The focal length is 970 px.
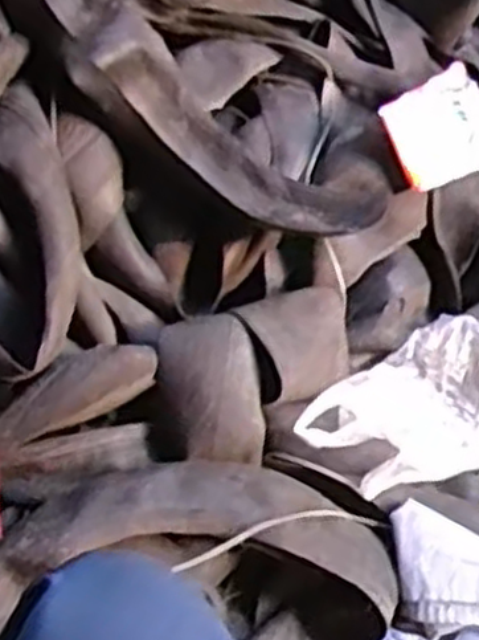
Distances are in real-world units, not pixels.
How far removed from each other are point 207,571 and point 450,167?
462mm

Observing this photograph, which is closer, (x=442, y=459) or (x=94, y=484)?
(x=94, y=484)

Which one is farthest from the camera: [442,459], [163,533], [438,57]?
[438,57]

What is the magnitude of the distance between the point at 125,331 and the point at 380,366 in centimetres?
25.6

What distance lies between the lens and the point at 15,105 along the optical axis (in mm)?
915

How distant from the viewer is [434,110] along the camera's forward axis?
0.976 m

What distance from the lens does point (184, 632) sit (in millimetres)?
455

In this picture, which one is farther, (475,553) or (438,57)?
(438,57)

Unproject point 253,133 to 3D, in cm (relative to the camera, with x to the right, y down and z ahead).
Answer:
(1.4, -19.1, 99.8)

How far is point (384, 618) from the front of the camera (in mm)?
838

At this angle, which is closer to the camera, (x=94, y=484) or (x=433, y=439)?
(x=94, y=484)

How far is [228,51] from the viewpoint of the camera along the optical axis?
100.5 centimetres

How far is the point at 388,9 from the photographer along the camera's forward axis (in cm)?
104.1

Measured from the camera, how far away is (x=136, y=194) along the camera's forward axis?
944 mm

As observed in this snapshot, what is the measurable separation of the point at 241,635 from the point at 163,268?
35.9 centimetres

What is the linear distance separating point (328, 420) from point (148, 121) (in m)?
0.335

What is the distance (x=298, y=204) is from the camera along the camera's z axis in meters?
0.957

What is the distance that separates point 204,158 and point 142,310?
16.3 centimetres

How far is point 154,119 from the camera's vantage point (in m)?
0.942

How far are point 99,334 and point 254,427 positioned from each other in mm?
177

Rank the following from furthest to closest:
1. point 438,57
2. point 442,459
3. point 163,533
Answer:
point 438,57, point 442,459, point 163,533

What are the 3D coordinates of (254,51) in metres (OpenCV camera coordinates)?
(0.016, -0.278, 1.008)

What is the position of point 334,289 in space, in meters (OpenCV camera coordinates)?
(0.092, -0.029, 0.940)
